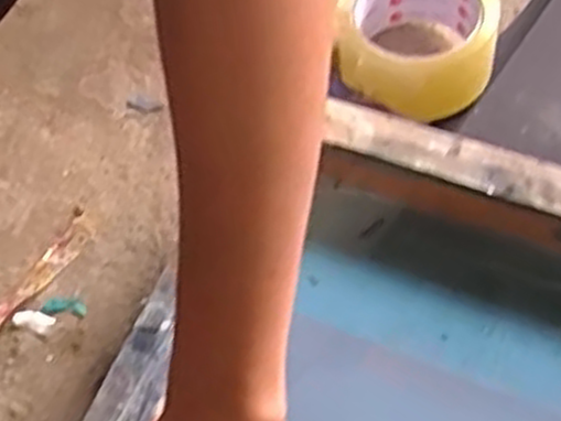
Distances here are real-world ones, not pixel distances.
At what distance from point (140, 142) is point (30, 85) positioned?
0.08 m

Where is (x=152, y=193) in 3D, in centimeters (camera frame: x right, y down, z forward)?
(-7.8, -1.0, 53.1)

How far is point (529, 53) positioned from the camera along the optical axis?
521 millimetres

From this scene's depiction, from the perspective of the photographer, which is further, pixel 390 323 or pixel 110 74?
pixel 110 74

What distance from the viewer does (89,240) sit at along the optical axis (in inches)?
20.27

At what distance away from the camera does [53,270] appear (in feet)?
1.66

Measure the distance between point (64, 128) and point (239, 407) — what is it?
0.944 feet

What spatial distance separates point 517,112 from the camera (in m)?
0.50

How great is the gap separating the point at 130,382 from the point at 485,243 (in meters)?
0.20

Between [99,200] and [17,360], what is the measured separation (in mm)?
107

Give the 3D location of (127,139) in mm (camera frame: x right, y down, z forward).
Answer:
(-97, -45, 547)

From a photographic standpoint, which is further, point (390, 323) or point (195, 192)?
point (390, 323)

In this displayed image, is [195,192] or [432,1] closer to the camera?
[195,192]

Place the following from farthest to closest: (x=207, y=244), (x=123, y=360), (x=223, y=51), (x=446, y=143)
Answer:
1. (x=446, y=143)
2. (x=123, y=360)
3. (x=207, y=244)
4. (x=223, y=51)

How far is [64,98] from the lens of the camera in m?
0.56

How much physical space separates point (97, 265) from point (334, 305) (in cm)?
15.1

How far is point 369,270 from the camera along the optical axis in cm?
45.3

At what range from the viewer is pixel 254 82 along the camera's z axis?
28.3cm

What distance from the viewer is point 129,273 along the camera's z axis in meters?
0.51

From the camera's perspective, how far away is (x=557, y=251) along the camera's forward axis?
1.492ft

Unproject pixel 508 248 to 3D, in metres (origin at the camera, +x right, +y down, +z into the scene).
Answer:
(0.121, 0.020, 0.460)

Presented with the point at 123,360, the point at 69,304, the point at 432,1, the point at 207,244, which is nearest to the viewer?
the point at 207,244

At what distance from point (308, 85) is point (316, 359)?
194 mm
